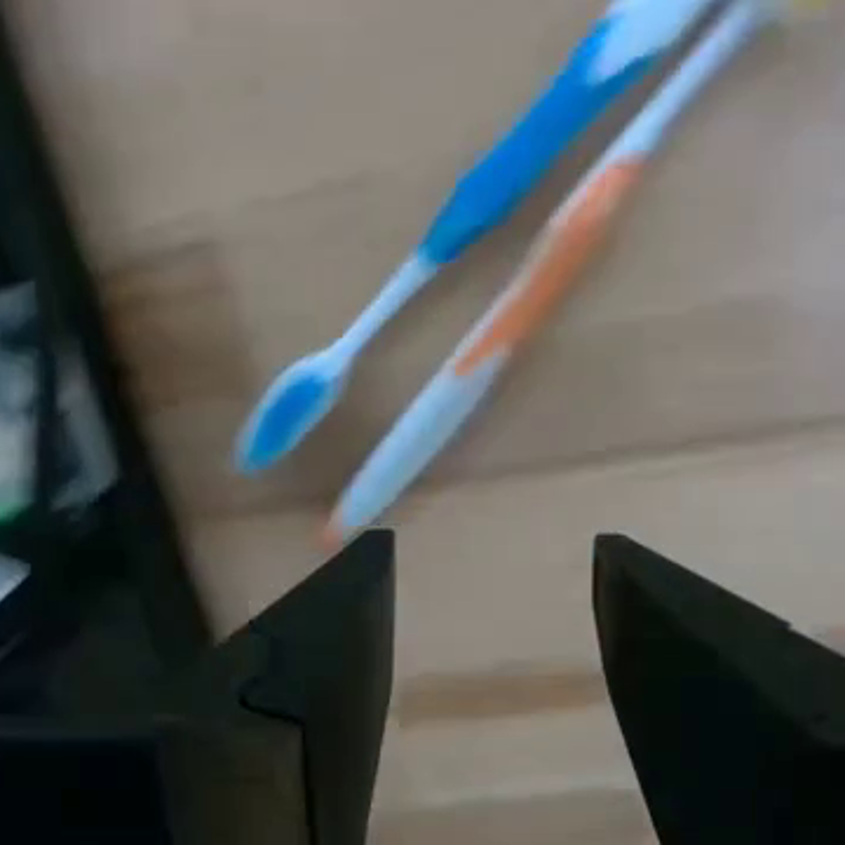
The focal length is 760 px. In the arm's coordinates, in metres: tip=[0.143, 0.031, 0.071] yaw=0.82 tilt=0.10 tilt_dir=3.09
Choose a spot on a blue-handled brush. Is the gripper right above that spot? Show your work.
Blue-handled brush: at (489, 174)
Going straight down, the gripper lands at: (488, 422)
Offset right in the image ~ -0.001 m
Offset up in the image ~ 0.057 m
Image right, in the arm's axes = (cos(yaw), sin(yaw)) = (cos(0.82), sin(0.82)) = (0.682, 0.731)
Image up, in the arm's axes = (-sin(yaw), cos(yaw)) = (-0.731, 0.682)
Move = offset right * image right + offset up * image up = -0.001 * (0.682, 0.731) + 0.057 * (-0.731, 0.682) = (-0.042, 0.038) m
Goal = tip + move = (0.143, 0.031) + (-0.042, 0.038) = (0.101, 0.069) m
Length of the move = sqrt((-0.042)**2 + 0.038**2) = 0.057 m
Lined up (within 0.02 m)? 0.057 >= 0.02, so no
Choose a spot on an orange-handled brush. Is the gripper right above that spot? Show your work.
Orange-handled brush: at (548, 271)
Going straight down, the gripper lands at: (488, 422)
Offset right in the image ~ 0.013 m
Offset up in the image ~ 0.036 m
Image right, in the arm's axes = (cos(yaw), sin(yaw)) = (cos(0.82), sin(0.82)) = (0.682, 0.731)
Image up, in the arm's axes = (-sin(yaw), cos(yaw)) = (-0.731, 0.682)
Move = offset right * image right + offset up * image up = 0.013 * (0.682, 0.731) + 0.036 * (-0.731, 0.682) = (-0.017, 0.034) m
Goal = tip + move = (0.143, 0.031) + (-0.017, 0.034) = (0.126, 0.065) m
Length of the move = sqrt((-0.017)**2 + 0.034**2) = 0.038 m
Lined up (within 0.02 m)? 0.038 >= 0.02, so no
